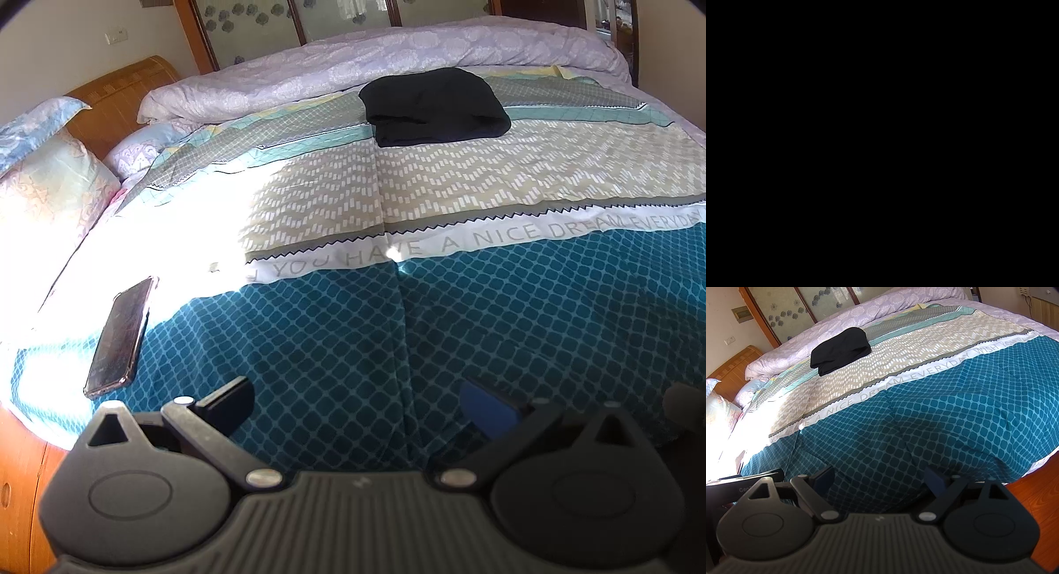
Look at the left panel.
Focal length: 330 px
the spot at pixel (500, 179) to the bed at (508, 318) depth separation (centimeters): 12
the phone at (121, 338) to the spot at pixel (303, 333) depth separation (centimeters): 4
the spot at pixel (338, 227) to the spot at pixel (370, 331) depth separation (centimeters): 10
